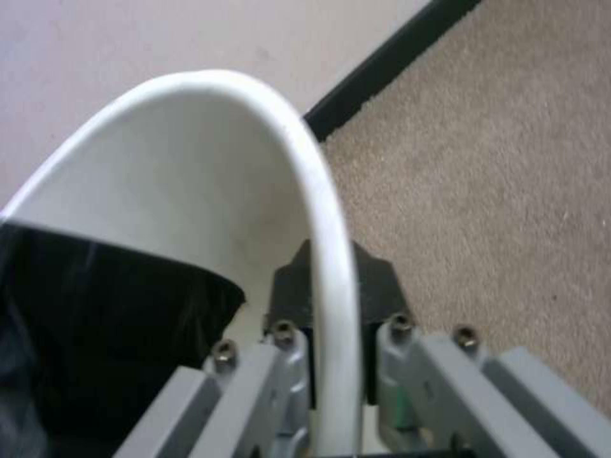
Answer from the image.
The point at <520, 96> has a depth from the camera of 40cm.
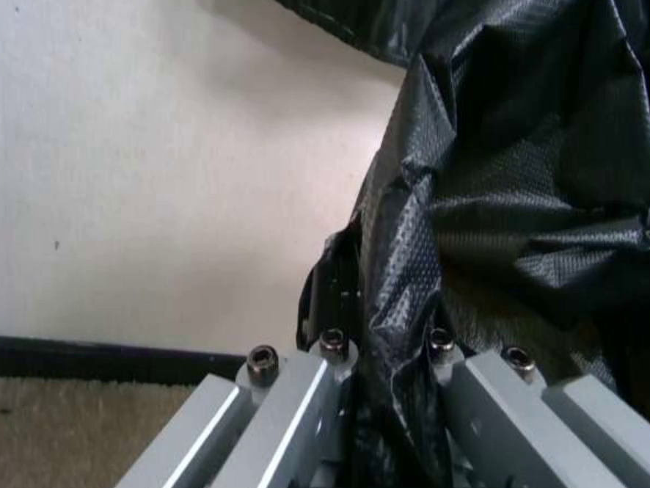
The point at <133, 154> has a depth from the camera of 30cm.
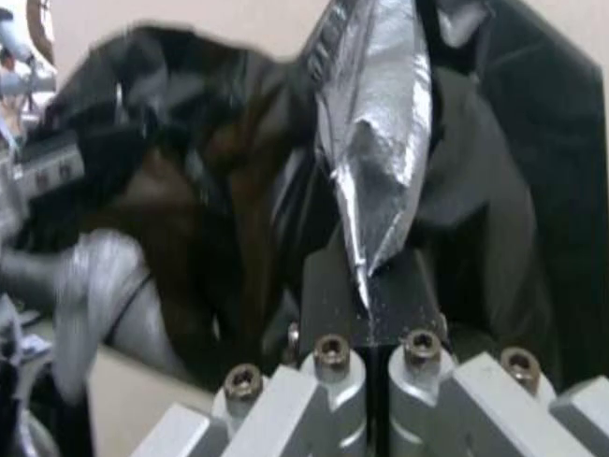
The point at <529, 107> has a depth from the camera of 35cm.
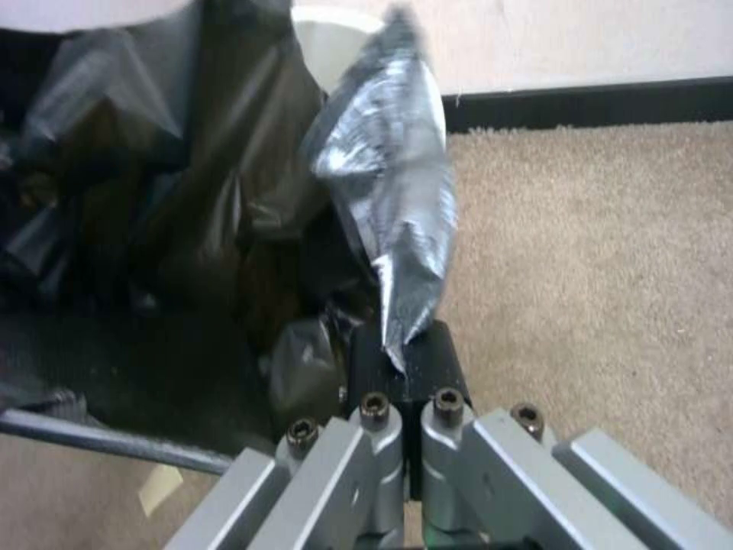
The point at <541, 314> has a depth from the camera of 44cm.
